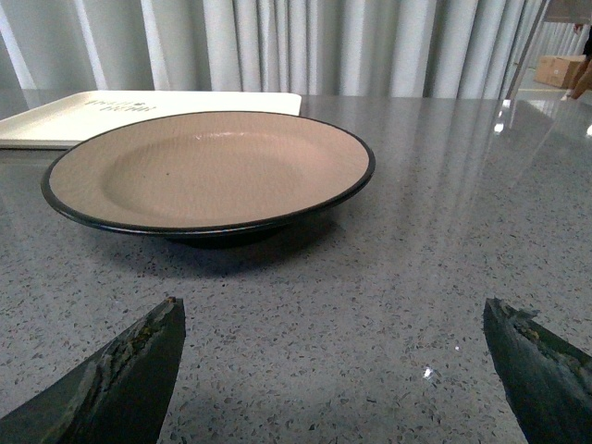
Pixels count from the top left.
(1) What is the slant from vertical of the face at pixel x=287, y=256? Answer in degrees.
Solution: 90
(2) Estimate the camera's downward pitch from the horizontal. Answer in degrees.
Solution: 29
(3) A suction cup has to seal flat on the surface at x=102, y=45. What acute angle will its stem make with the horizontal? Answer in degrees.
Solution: 3
